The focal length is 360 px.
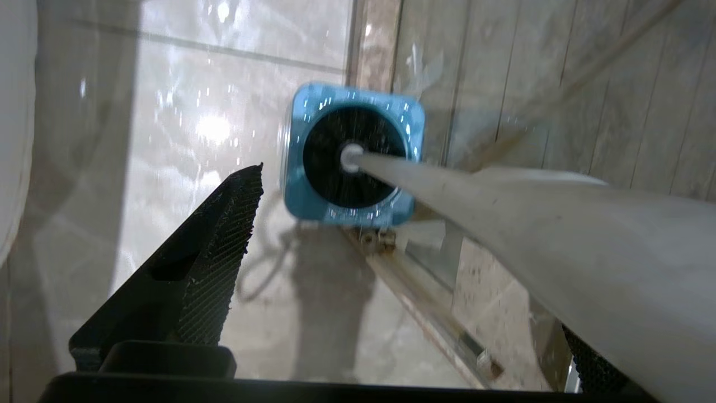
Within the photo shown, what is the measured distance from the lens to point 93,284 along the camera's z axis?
402 mm

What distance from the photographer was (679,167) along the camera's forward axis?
0.555m

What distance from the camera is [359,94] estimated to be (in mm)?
263

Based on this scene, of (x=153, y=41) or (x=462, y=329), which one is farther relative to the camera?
(x=153, y=41)

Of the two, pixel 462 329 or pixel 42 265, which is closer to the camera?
pixel 462 329

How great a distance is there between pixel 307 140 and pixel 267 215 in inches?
7.90

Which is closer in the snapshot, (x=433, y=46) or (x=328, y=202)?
(x=328, y=202)

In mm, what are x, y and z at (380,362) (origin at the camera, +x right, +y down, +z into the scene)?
(31, 226, 509)

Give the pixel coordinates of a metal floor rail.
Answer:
(425, 313)

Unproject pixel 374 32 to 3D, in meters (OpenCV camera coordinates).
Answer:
(0.017, -0.177, 0.377)

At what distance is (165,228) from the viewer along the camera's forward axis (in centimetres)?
41.0

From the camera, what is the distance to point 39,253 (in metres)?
0.385

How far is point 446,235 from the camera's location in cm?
24.9

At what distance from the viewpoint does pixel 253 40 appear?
15.79 inches

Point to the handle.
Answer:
(531,224)

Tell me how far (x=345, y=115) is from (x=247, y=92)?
194 millimetres

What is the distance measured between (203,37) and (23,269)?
314mm

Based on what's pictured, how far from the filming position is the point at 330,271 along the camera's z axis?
18.38 inches

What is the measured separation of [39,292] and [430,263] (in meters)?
0.420
